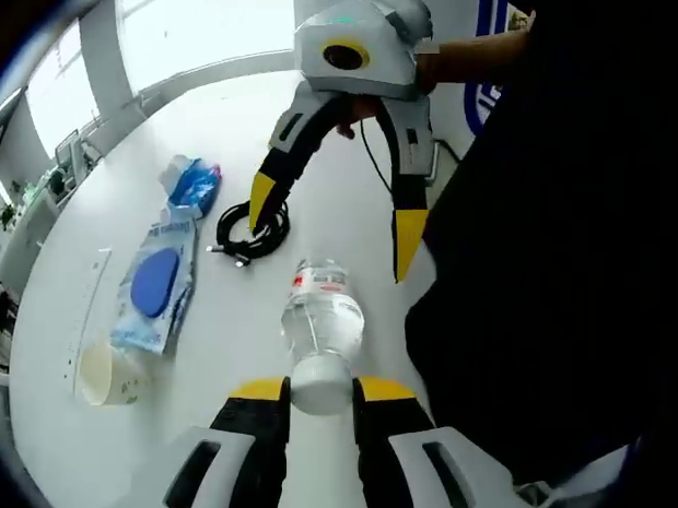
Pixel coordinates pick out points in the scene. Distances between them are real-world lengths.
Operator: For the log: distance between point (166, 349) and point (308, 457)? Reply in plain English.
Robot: Taking depth into account, point (166, 349) and point (308, 457) are 22.2 cm apart.
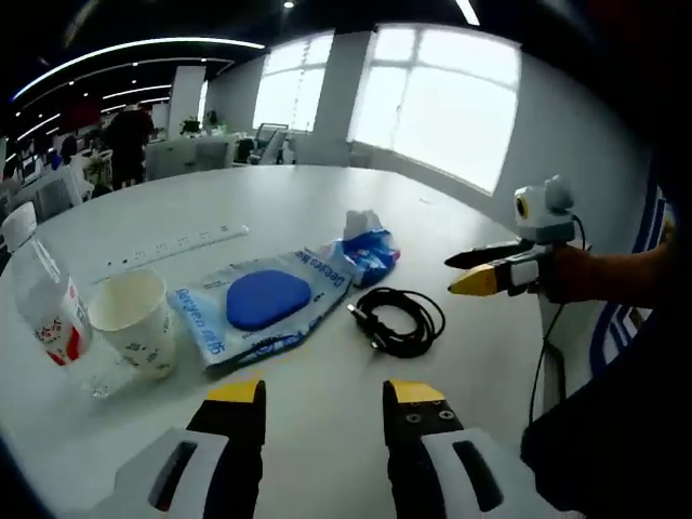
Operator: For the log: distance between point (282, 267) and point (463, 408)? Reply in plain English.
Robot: Taking depth into account, point (282, 267) and point (463, 408) are 28.1 cm apart.
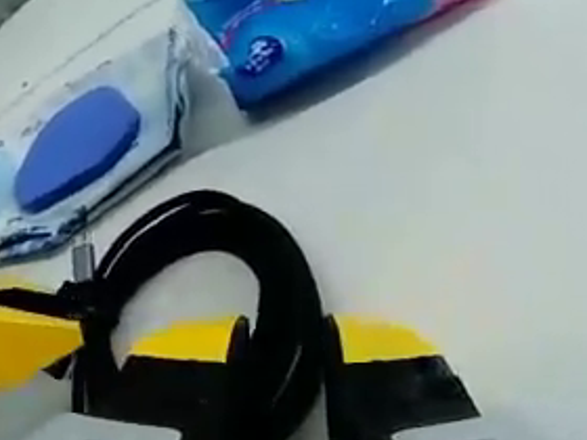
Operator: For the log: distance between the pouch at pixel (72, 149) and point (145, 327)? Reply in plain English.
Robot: Taking depth into account, the pouch at pixel (72, 149) and point (145, 327) are 14.1 cm apart.
